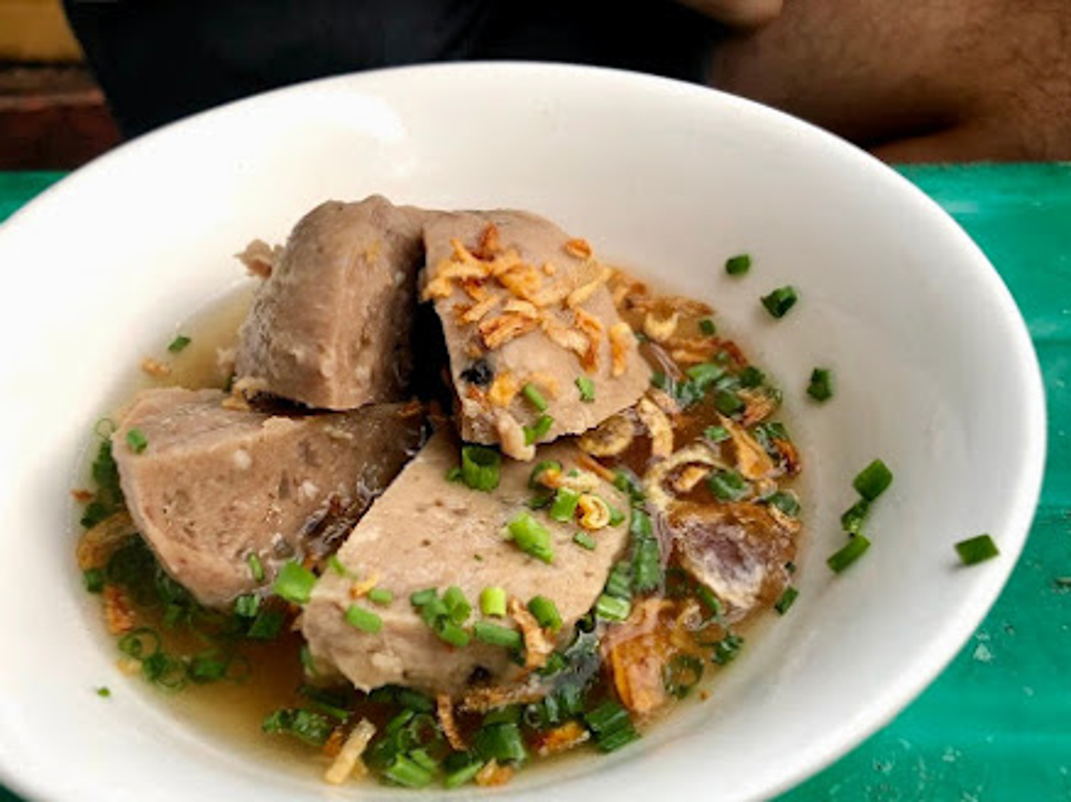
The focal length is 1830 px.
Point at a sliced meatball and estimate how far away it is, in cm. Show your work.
Position in the image: (463, 561)
Opposite edges: (306, 639), (624, 500)
Size in pixels = √((624 − 306)² + (639 − 500)²) = 347 px
True size ≈ 5.0 cm
Depth = focal length × true size / size in pixels = 1830 × 5.0 / 347 = 26.4 cm
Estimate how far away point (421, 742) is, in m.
0.262
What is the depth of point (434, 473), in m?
0.281
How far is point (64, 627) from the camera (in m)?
0.273
